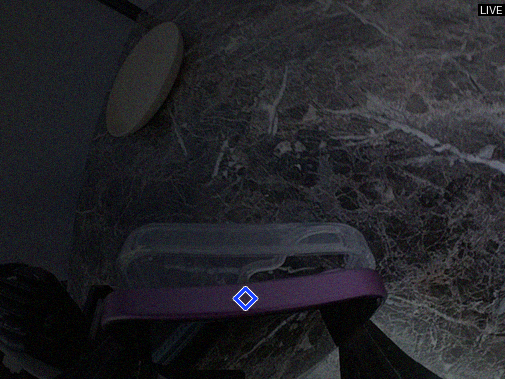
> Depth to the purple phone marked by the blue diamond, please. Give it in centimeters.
5.7
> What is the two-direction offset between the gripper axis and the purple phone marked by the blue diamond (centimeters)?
0.0 left, 4.1 up
